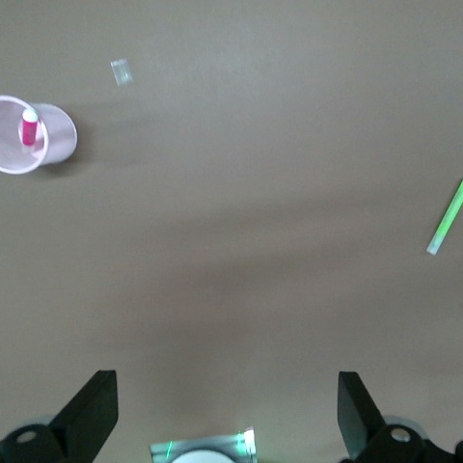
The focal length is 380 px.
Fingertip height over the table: 0.429 m.
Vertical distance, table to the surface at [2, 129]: 0.048 m.
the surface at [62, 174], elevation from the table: 0.000 m.
